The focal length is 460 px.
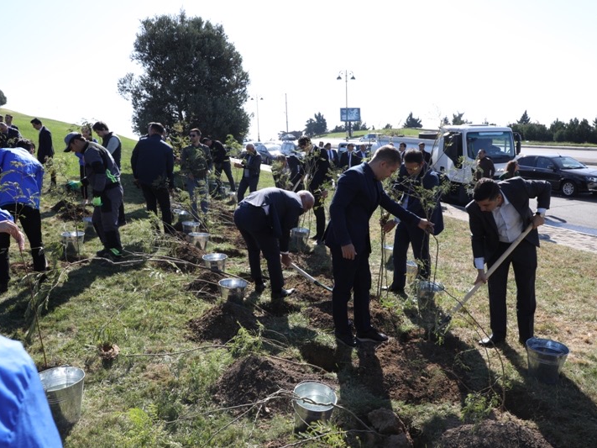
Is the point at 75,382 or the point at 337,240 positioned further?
the point at 337,240

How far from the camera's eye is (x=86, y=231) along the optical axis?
8.10 m

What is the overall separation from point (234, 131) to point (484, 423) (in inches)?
724

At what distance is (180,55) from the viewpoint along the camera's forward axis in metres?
19.2

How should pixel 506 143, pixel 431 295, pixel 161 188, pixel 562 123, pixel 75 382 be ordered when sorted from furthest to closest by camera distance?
pixel 562 123
pixel 506 143
pixel 161 188
pixel 431 295
pixel 75 382

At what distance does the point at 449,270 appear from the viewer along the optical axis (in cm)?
721

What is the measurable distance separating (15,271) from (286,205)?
3.79 metres

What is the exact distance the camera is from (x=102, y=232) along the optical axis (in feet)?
22.0

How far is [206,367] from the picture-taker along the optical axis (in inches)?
143

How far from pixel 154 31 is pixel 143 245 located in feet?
48.9

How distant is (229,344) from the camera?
4067 mm

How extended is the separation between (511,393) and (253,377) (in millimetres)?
2129

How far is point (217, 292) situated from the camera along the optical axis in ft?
19.0

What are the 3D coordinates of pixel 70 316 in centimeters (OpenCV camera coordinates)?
(-243, 98, 482)

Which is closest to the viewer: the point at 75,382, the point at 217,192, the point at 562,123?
the point at 75,382

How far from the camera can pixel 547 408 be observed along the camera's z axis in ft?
11.9

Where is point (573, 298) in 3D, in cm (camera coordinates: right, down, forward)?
(355, 97, 603)

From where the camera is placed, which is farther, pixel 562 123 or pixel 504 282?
pixel 562 123

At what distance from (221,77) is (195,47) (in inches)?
64.9

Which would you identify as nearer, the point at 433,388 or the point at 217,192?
the point at 433,388

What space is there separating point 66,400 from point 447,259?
20.8ft

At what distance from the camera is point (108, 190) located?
6.42 m

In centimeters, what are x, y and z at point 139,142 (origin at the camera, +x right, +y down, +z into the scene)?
(-270, -138, 772)
